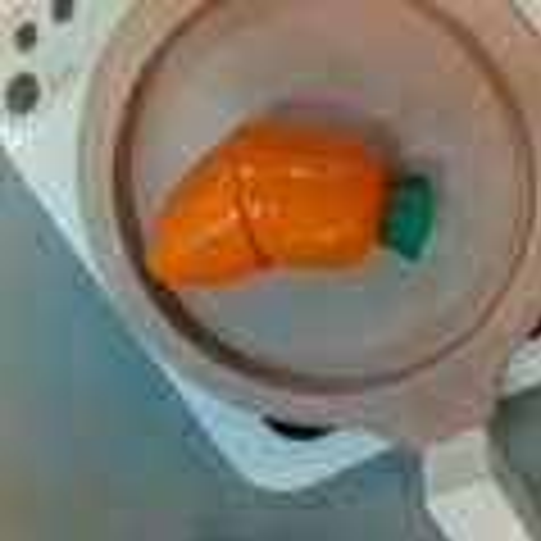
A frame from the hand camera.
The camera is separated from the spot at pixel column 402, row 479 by 10 in.
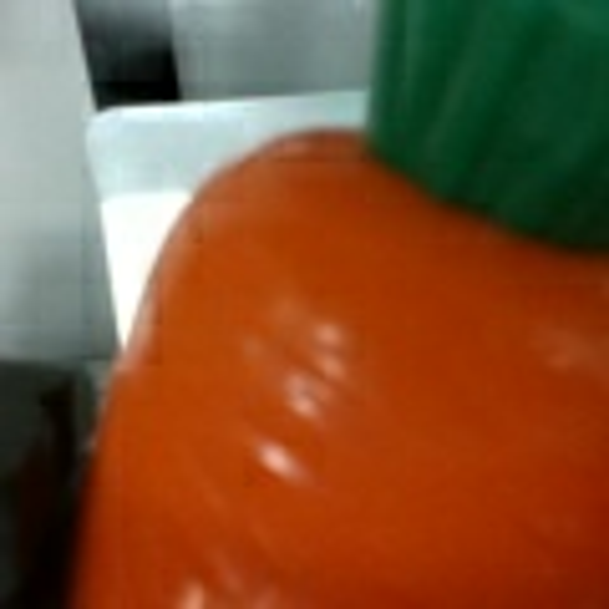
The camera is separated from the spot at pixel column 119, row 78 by 8 in.
